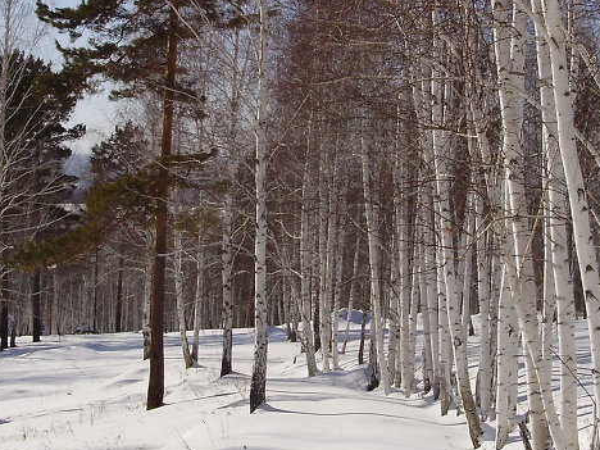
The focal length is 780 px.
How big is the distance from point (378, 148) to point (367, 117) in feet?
14.2

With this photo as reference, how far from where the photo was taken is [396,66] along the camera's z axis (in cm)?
1203

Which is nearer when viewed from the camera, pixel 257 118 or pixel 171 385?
pixel 257 118

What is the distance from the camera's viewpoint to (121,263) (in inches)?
1201

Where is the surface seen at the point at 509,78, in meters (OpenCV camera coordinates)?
(1.87, -1.32, 7.06)

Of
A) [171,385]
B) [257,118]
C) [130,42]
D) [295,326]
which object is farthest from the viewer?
[295,326]

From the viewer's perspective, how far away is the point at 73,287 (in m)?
48.3

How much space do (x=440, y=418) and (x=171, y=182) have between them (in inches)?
251

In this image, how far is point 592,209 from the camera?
21.7 ft

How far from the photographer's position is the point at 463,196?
1244cm

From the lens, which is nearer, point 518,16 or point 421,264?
point 518,16

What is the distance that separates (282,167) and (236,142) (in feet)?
16.4

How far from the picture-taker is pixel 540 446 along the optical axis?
8076mm

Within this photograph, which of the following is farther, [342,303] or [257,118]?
[342,303]

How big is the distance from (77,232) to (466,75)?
9.68 meters

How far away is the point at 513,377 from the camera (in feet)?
30.5

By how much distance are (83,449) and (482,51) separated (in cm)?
846

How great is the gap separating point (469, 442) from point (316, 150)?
9.24m

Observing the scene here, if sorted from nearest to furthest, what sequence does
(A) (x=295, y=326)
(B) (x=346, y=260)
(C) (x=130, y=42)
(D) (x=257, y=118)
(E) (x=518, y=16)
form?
(E) (x=518, y=16)
(D) (x=257, y=118)
(C) (x=130, y=42)
(A) (x=295, y=326)
(B) (x=346, y=260)

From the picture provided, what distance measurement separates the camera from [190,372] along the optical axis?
20.8 metres

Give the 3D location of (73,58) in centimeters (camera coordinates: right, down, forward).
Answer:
(-454, -333, 1515)

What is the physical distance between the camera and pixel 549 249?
26.8 feet

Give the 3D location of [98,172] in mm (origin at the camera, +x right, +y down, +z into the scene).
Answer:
(-5693, -1482, 21620)
